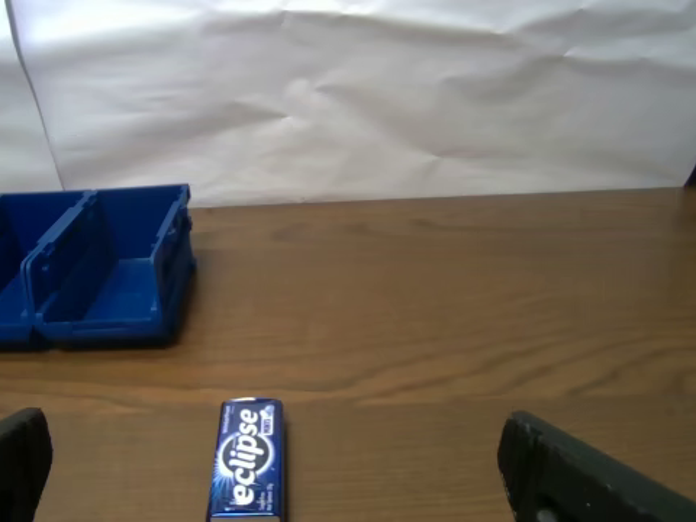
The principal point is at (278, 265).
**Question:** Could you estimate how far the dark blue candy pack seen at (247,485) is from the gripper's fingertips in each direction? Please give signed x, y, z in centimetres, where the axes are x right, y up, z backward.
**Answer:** (-1.7, -8.2, -14.4)

